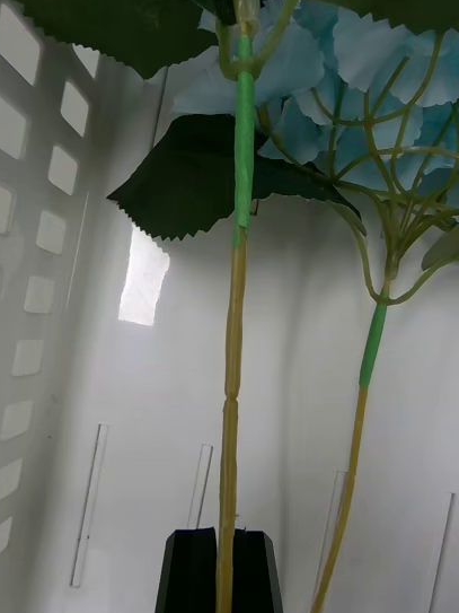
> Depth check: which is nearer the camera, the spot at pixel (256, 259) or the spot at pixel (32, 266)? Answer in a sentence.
Depth-wise, of the spot at pixel (256, 259) and the spot at pixel (32, 266), the nearer is the spot at pixel (32, 266).
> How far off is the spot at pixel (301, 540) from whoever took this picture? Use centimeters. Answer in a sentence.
The distance between the lens and the spot at pixel (301, 540) is 19.8 cm.
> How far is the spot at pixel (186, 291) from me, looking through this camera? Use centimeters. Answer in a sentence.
The range from the camera to the spot at pixel (186, 291) is 20.5 cm.
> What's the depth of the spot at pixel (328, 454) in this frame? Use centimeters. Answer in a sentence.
From the viewpoint of this photo, the spot at pixel (328, 454) is 20.0 cm away.
